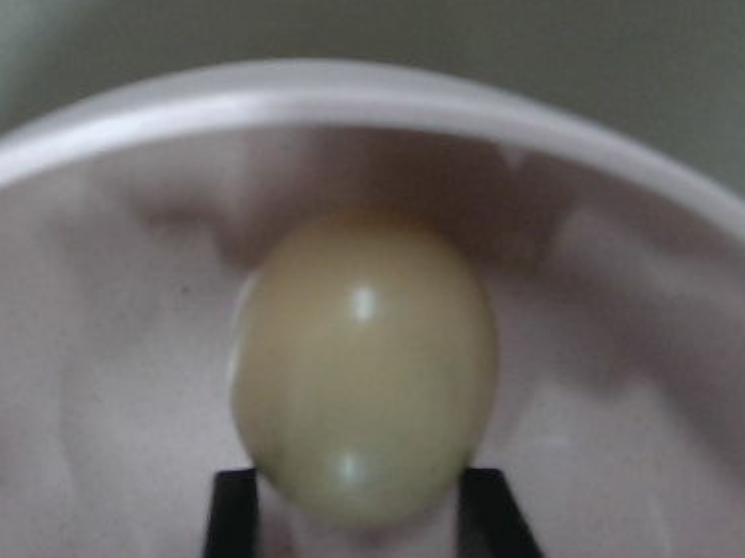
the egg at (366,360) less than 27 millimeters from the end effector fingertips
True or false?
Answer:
False.
